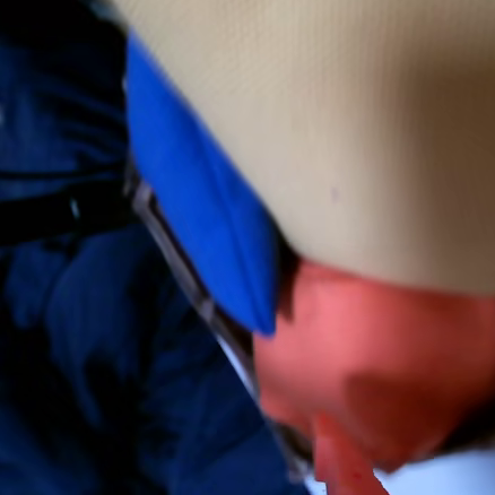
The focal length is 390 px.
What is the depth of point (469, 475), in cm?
21.3
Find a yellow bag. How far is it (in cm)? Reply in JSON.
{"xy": [402, 111], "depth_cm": 6.5}
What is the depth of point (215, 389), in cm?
38.2
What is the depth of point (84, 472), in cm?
40.7
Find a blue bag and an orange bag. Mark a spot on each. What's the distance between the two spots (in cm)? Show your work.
Blue bag: pixel (205, 224), depth ≈ 10.5 cm
Orange bag: pixel (380, 371), depth ≈ 9.6 cm
Gap in the image plane ≈ 5.8 cm
Depth gap = 10.5 - 9.6 = 0.9 cm
Straight-line distance = √(gap in the image plane² + depth gap²) = √(5.8² + 0.9²) = 5.9 cm
